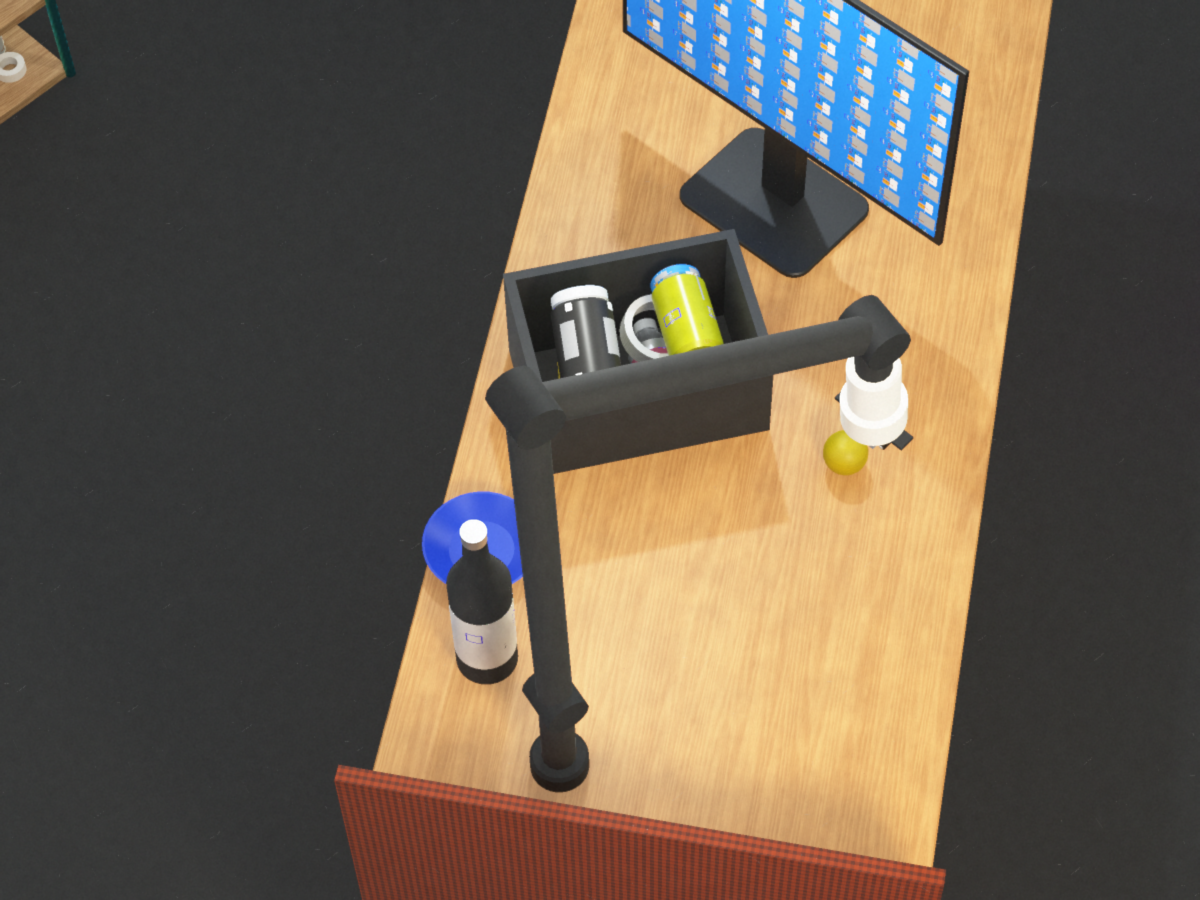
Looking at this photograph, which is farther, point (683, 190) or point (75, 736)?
point (75, 736)

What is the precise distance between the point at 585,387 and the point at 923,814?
34.38 inches

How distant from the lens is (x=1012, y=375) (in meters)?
4.484

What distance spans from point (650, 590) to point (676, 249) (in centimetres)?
43.4

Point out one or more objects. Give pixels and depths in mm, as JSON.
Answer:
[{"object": "jar", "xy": [684, 310], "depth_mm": 3302}]

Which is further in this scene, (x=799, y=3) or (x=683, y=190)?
(x=683, y=190)

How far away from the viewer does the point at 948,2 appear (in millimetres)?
3786

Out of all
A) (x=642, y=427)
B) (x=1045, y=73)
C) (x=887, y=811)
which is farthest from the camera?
(x=1045, y=73)

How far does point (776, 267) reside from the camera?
11.584 ft

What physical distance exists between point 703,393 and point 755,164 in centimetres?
46.5

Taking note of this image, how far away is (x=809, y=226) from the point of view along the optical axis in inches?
140.33

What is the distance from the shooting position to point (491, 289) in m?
4.597

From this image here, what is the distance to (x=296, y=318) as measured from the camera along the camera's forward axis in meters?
4.571

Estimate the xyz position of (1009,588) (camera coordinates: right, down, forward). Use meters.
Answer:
(0.658, 0.223, 4.264)

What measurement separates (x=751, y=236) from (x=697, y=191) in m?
0.105

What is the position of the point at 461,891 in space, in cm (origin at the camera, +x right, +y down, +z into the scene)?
(-16.7, 53.1, 319.2)

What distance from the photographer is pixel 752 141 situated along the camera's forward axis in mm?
3644

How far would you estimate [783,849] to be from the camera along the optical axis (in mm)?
2934
